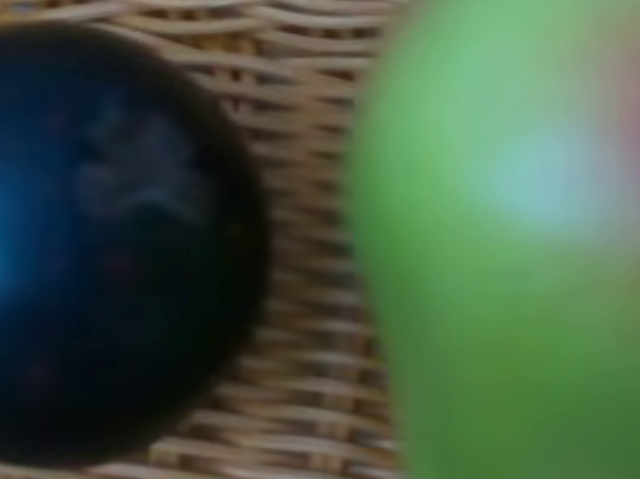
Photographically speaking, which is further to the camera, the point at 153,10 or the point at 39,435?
the point at 153,10

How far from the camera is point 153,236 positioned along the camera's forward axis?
0.167 m

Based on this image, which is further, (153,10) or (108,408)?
(153,10)

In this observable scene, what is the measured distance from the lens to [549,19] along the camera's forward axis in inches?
6.69

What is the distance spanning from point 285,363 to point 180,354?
51 millimetres

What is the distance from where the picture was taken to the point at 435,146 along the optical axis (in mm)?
170

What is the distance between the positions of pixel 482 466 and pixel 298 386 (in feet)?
0.176

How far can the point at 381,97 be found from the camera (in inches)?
7.17

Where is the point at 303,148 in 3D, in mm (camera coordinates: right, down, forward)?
(-3, -16, 233)

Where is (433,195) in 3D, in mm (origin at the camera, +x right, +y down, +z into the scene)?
(14, -5, 169)

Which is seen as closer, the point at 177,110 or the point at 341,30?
the point at 177,110

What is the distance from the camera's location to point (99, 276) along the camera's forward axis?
16.5cm

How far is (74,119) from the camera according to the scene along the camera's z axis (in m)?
0.168

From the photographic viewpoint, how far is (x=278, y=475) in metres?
0.215

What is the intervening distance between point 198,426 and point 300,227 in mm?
38

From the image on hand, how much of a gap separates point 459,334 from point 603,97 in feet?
0.112

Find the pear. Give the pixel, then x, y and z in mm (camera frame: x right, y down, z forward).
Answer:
[623, 287], at (36, 6, 160)

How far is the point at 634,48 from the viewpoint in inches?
6.52
